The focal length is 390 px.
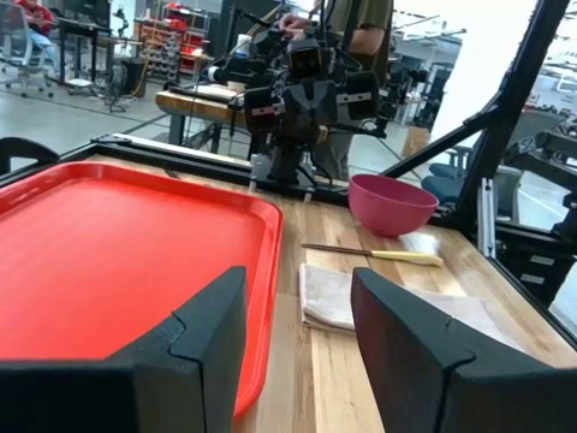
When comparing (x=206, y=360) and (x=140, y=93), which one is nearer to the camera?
(x=206, y=360)

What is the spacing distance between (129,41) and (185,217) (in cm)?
437.9

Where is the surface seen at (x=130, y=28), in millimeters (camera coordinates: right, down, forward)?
(-1742, -2071, 4189)

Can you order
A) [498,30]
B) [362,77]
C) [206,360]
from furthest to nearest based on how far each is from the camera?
[498,30] > [362,77] > [206,360]

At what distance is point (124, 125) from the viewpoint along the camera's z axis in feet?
13.678

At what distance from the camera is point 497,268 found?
643 mm

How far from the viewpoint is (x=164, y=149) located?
81.4cm

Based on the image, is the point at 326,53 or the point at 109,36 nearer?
the point at 326,53

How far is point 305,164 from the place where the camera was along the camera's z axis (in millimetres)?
772

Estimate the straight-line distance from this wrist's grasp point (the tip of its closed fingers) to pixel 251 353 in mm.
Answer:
233

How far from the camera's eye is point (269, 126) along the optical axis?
0.585 meters

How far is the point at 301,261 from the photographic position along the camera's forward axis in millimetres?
518

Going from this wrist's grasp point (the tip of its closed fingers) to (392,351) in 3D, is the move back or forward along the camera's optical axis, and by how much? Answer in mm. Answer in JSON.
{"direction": "back", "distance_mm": 30}

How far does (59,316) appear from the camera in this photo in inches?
12.64

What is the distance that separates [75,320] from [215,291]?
29.6 cm

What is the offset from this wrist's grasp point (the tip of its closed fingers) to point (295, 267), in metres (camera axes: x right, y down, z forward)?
(0.003, 0.045, 0.386)

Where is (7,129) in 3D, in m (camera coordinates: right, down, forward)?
(-2.491, -0.774, 3.307)

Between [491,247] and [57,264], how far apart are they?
66.6 cm

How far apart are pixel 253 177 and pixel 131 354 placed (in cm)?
69.9

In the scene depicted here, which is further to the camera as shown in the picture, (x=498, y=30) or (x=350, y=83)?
(x=498, y=30)

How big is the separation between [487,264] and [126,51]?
4.753 m

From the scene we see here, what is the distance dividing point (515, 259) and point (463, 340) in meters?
0.828

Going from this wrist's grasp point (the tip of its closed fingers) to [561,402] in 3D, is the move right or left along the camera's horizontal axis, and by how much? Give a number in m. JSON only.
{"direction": "right", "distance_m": 0.024}

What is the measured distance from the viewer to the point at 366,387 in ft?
1.086

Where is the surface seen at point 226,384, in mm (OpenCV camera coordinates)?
(-12, 33, 76)

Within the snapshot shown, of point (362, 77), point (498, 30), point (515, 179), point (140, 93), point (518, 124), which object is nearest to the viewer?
point (362, 77)

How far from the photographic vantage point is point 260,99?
22.31 inches
